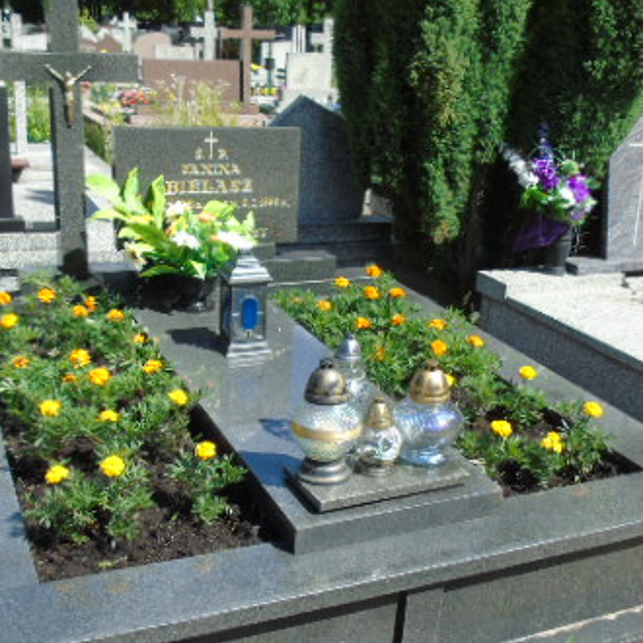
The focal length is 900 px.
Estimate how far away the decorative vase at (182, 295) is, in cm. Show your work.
Edge pixels: (137, 292), (218, 292)
True size ≈ 31.6 cm
Size in pixels = 218 − 137 = 81 px
Distance from the camera = focal length × true size / size in pixels = 900 × 31.6 / 81 = 351.1 cm
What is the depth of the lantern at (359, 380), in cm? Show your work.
Edge pixels: (349, 332), (363, 417)
True size ≈ 22.7 cm
Size in pixels = √((363 − 349)² + (417 − 332)²) = 86 px
Distance from the camera = focal length × true size / size in pixels = 900 × 22.7 / 86 = 237.6 cm
